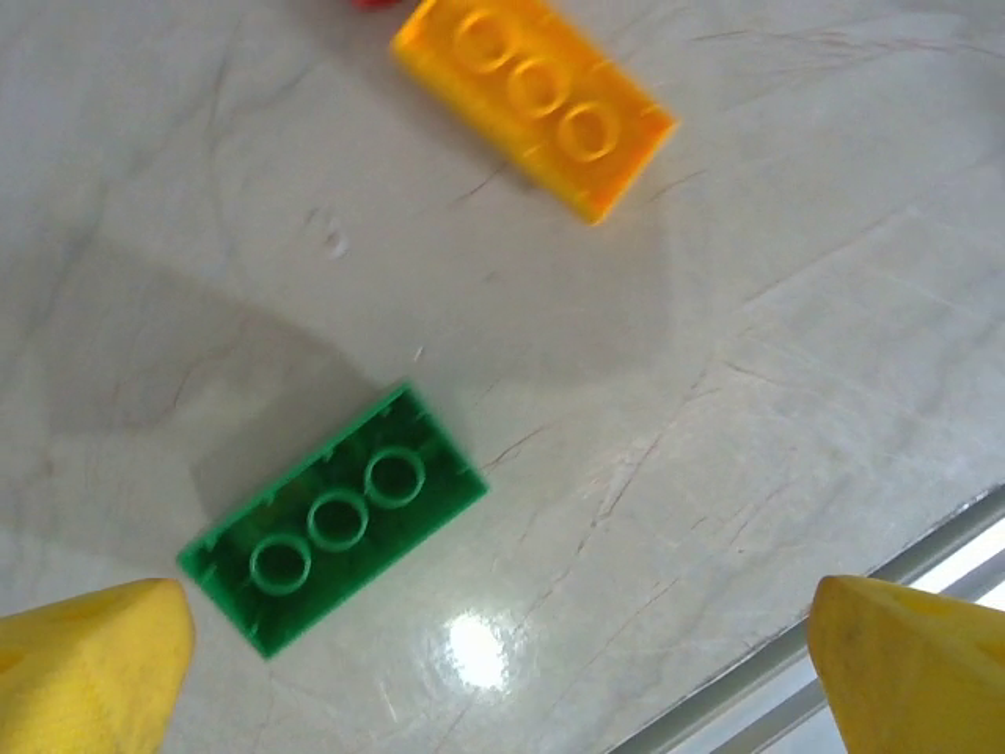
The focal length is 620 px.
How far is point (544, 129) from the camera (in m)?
0.148
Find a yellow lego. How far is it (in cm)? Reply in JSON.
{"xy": [514, 69], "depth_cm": 14.5}
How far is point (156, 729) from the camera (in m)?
0.085
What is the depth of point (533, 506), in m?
0.168
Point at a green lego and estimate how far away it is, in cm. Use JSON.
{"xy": [382, 486], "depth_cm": 14.1}
